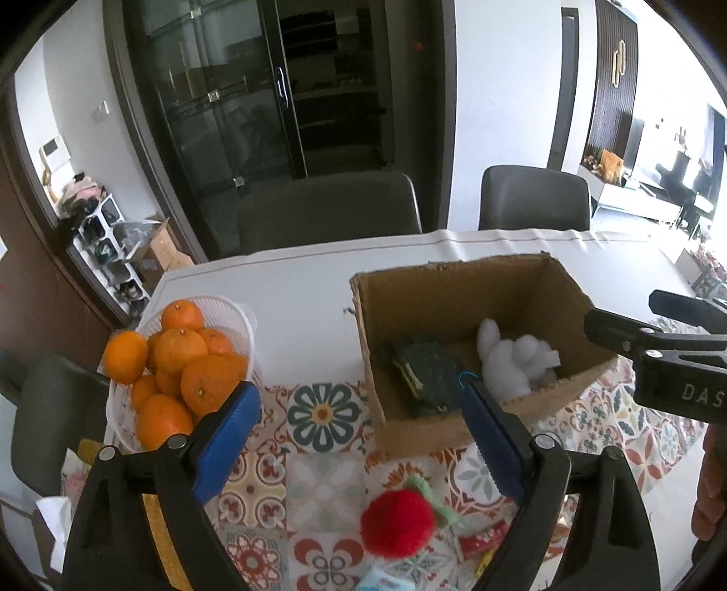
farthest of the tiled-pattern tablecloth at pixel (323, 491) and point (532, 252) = point (532, 252)
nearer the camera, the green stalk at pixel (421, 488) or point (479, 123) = green stalk at pixel (421, 488)
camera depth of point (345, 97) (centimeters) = 126.9
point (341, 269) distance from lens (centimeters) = 49.3
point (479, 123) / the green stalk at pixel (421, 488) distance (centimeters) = 139.9
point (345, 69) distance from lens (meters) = 1.105
